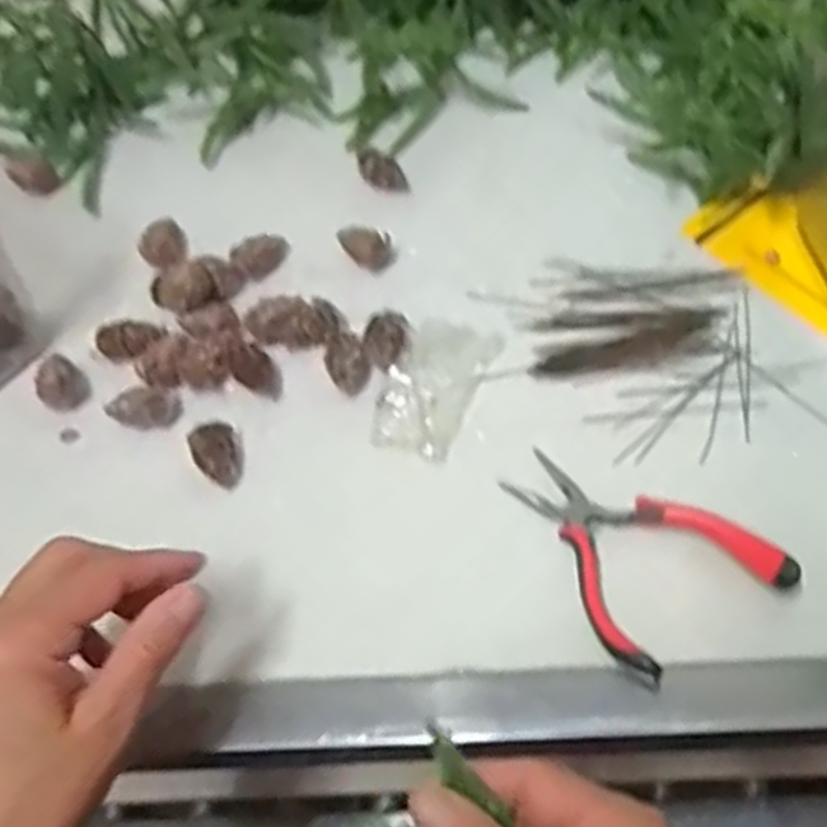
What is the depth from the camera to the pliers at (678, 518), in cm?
45.5
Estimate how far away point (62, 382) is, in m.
0.520
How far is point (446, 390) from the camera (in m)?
0.526
